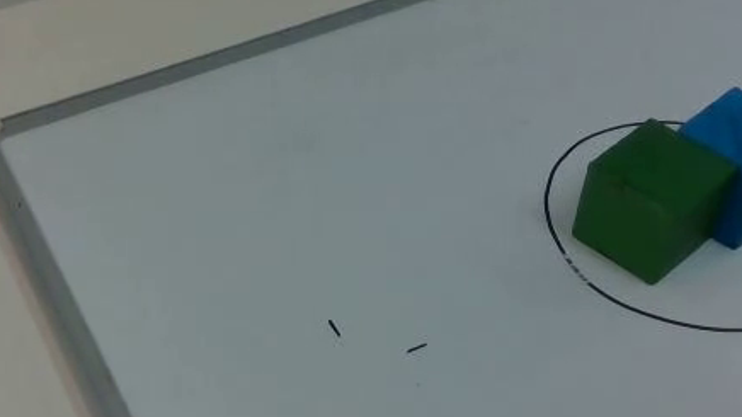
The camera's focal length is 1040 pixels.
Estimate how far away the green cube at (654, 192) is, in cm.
48.7
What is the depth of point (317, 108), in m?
0.621
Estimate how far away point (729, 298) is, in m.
0.507
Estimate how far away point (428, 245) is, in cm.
54.0
